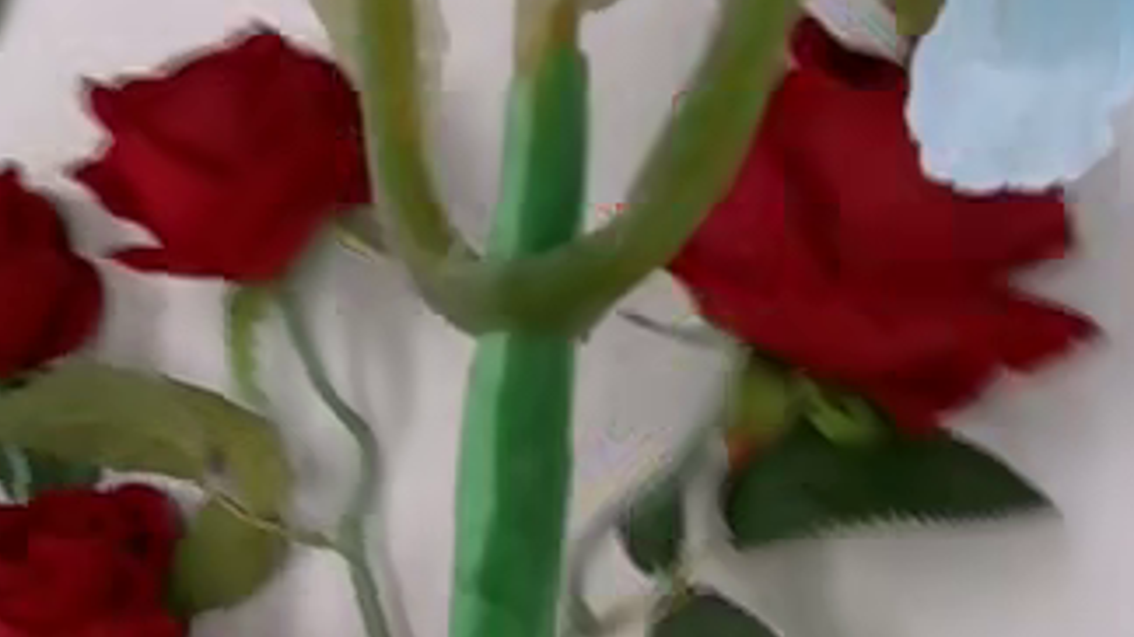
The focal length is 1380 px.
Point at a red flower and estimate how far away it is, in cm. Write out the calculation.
Location: (243, 159)
Endpoints: (190, 59), (265, 281)
Size in the image = sqrt((265 - 190)^2 + (281 - 59)^2) = 234 px
True size: about 6.0 cm
Depth = focal length * true size / size in the image = 1380 * 6.0 / 234 = 35.4 cm
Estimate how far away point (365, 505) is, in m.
0.404
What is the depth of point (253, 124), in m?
0.346
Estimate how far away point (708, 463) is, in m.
0.337
